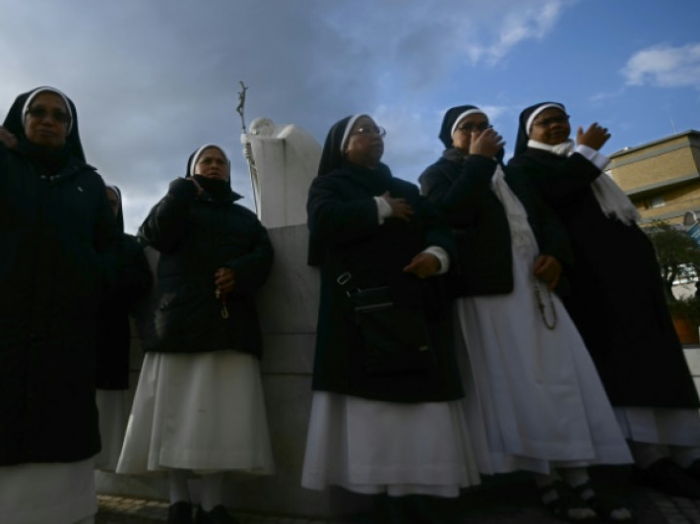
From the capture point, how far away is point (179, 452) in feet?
7.59

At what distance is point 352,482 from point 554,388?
1.07m

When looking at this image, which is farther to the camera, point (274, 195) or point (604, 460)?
point (274, 195)

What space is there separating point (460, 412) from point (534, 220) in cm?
122

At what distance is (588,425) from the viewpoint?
7.73ft

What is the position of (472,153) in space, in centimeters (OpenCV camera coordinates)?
(66, -59, 268)

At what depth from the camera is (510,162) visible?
326 cm

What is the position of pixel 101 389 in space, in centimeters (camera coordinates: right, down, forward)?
(-155, 80, 294)

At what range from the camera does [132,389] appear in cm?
314

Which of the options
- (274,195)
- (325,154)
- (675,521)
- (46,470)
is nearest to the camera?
(46,470)

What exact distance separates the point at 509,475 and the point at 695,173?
5765 cm

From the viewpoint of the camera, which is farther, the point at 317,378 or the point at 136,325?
the point at 136,325

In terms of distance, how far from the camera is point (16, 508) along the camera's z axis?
5.42ft

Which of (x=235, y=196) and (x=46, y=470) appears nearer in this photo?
(x=46, y=470)

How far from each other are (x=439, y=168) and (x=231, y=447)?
77.7 inches

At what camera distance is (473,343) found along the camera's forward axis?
261 cm

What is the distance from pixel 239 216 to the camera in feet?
9.45

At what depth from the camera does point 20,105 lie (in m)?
2.21

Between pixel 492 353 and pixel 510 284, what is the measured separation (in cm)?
37

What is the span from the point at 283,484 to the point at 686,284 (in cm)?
3121

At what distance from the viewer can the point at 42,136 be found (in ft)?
7.03

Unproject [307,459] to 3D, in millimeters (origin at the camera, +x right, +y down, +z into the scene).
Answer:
(-200, 919, 2238)

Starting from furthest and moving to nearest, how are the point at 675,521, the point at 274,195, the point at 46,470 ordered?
1. the point at 274,195
2. the point at 675,521
3. the point at 46,470
